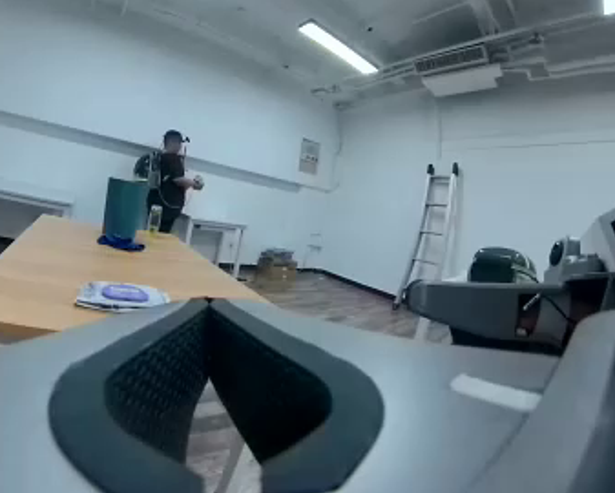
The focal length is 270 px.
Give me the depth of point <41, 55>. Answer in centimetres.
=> 143.1 cm
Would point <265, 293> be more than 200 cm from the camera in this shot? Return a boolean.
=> true
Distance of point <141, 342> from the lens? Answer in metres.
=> 0.072 m
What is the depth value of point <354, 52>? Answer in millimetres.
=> 2642 mm
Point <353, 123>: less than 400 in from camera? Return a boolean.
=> true
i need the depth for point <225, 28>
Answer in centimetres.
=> 252.1 cm
